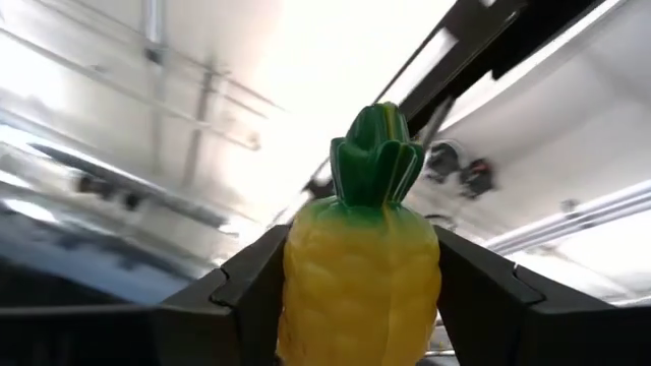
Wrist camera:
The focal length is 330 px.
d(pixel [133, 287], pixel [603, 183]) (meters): 5.31
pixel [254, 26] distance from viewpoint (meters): 2.32
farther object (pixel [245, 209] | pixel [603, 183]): pixel [245, 209]
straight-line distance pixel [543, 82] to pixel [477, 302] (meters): 2.31
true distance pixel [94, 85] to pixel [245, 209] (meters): 2.05
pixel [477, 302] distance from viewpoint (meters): 0.07
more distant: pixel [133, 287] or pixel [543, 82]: pixel [133, 287]
